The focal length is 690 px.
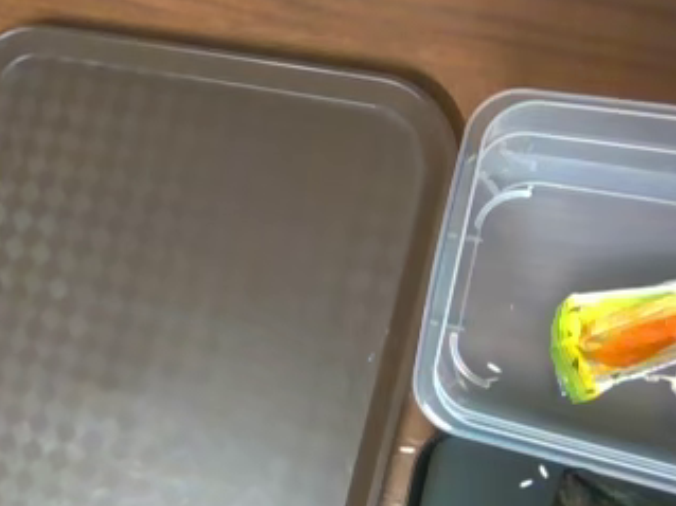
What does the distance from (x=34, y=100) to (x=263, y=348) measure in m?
0.210

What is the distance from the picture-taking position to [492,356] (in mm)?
366

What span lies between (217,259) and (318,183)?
7.0 cm

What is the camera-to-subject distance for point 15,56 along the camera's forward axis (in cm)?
40.7

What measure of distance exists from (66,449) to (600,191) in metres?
0.318

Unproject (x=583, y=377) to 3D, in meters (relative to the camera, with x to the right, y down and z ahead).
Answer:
(0.109, 0.057, 0.337)

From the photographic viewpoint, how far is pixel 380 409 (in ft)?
1.198

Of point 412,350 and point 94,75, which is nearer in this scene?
point 412,350

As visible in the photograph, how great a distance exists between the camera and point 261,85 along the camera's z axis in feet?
1.290

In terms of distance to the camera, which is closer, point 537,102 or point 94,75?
point 537,102

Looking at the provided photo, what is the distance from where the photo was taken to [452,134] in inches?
15.05

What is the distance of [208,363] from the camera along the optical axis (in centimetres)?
37.6

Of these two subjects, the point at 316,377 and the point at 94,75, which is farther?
the point at 94,75

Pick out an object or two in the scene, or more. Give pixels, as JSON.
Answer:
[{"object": "clear tub", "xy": [458, 384]}]

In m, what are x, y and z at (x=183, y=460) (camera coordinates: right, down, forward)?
(-0.085, 0.115, 0.369)

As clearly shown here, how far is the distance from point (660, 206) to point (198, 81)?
0.816 feet

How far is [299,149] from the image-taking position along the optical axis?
15.25 inches

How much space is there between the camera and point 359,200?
381 millimetres
